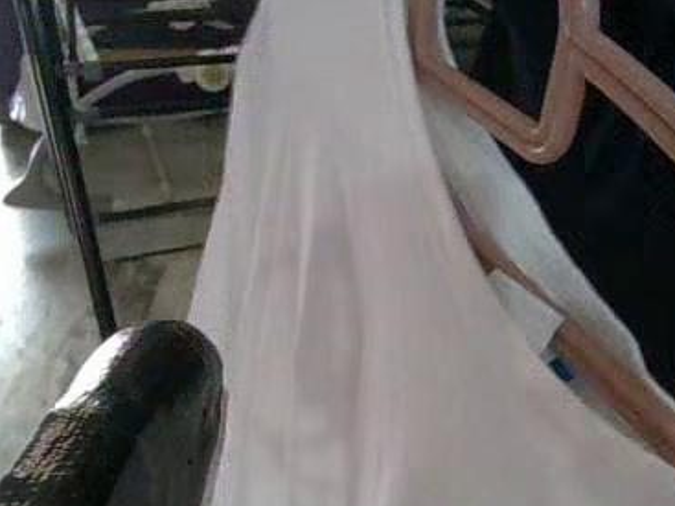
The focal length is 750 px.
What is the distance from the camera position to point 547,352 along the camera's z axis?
213mm

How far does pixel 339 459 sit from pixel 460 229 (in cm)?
11.1

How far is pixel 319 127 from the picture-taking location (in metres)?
0.267

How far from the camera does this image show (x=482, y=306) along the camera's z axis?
0.224 metres

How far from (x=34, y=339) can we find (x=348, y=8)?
94.8cm

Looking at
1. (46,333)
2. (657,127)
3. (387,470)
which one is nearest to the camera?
(657,127)

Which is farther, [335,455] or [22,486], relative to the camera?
[335,455]

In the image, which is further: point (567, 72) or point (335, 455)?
point (335, 455)

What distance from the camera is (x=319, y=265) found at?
0.914 ft

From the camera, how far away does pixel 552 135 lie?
206 millimetres

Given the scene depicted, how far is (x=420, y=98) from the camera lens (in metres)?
0.235

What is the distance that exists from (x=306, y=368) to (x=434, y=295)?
0.253 ft

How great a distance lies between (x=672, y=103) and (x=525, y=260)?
0.065m

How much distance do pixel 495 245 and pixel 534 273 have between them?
1.5 cm

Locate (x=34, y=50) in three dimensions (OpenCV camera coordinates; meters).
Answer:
(-0.248, -0.165, 0.663)

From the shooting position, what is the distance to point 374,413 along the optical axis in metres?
0.267

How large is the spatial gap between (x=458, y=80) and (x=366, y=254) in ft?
0.214

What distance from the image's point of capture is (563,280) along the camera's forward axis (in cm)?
21.4

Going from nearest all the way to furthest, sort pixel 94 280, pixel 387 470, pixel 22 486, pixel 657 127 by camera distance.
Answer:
pixel 22 486 → pixel 657 127 → pixel 387 470 → pixel 94 280

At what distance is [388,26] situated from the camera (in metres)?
0.240

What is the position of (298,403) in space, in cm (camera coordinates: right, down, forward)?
(-1.5, 6.0, 29.7)

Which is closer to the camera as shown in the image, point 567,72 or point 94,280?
point 567,72

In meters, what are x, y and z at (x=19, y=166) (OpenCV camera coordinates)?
(-0.559, -0.150, 1.408)
